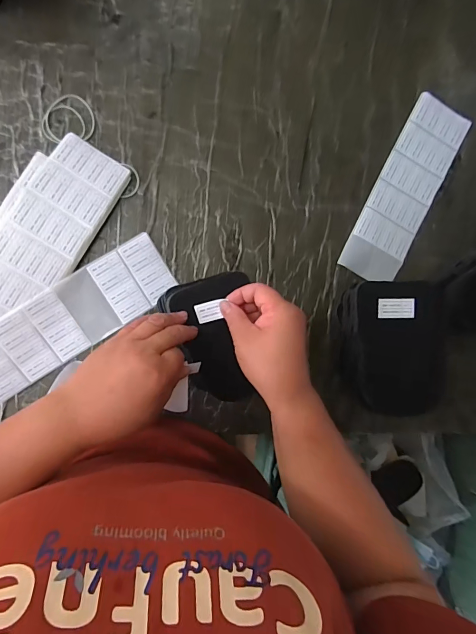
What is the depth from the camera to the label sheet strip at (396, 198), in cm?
49.4
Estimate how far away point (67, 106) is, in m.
0.43
